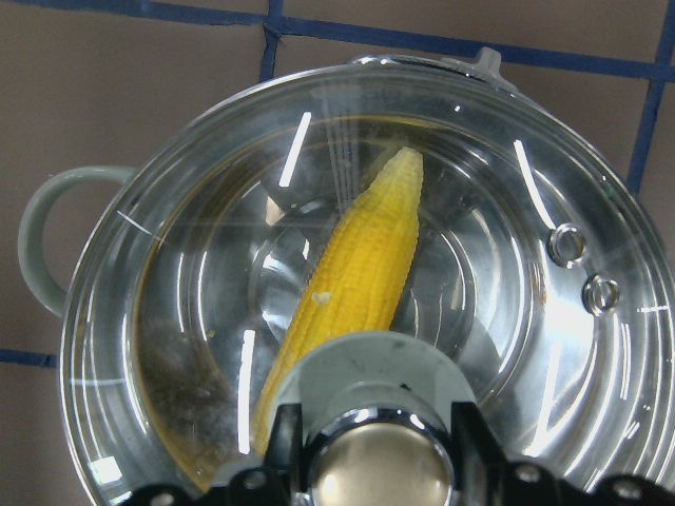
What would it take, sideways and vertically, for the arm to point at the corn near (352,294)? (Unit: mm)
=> left: 6 mm and up: 29 mm
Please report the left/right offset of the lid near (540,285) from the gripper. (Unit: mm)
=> right: 91 mm
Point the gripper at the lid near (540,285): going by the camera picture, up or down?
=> up
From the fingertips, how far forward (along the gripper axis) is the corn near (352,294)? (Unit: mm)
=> approx. 81 mm
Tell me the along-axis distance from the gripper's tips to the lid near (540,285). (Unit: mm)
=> approx. 96 mm
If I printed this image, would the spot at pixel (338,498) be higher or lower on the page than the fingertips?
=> lower
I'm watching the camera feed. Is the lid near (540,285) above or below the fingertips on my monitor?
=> above
